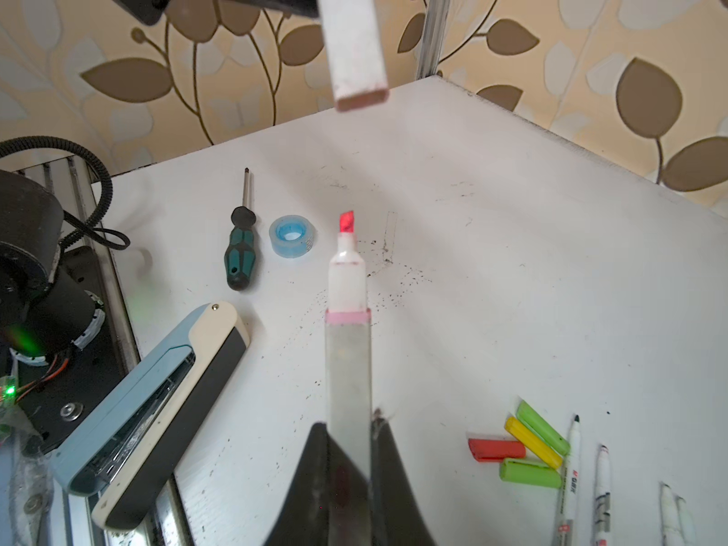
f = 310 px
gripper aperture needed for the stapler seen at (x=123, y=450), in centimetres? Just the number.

6.7

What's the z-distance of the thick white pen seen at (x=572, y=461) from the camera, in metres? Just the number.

0.236

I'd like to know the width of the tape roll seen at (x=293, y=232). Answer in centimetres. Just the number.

5.1

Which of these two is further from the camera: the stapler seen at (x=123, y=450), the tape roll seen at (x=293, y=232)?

tape roll

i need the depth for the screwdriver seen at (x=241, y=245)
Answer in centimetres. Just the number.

32.8

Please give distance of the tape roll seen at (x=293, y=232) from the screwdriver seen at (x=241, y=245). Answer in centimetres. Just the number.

7.4

